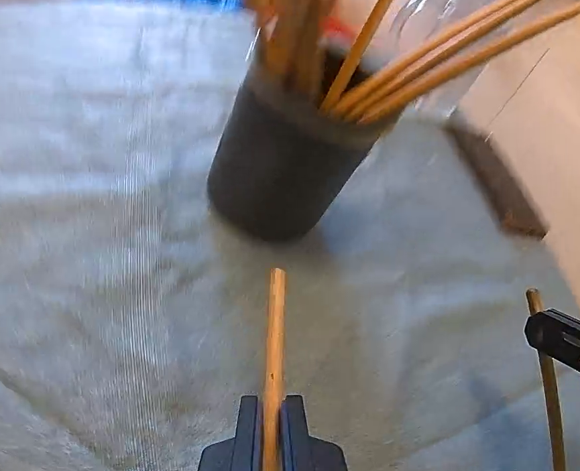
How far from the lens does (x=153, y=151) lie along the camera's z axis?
0.844 feet

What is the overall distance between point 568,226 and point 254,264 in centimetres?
49.1

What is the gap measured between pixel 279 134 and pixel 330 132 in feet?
0.079

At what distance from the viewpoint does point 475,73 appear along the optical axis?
1.460 feet

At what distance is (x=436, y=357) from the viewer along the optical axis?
23.6 centimetres

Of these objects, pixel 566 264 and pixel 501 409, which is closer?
pixel 501 409

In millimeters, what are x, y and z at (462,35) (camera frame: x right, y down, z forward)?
(90, -108, 185)

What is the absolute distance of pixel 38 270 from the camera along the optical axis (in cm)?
17.8

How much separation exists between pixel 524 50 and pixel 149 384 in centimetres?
69.5

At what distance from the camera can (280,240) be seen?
0.244 meters

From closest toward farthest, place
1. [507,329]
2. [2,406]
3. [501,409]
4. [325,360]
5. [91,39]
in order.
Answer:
[2,406] → [325,360] → [501,409] → [507,329] → [91,39]

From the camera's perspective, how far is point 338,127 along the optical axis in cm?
17.9

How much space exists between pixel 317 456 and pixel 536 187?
601 millimetres

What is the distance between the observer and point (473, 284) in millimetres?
295

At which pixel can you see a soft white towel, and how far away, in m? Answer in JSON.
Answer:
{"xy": [8, 204], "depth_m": 0.193}

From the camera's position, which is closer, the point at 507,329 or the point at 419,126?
the point at 507,329

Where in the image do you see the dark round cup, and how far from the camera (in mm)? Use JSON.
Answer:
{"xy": [276, 171], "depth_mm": 202}

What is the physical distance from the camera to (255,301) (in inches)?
8.41

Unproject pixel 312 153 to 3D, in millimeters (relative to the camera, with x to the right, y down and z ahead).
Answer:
(10, -38, 191)
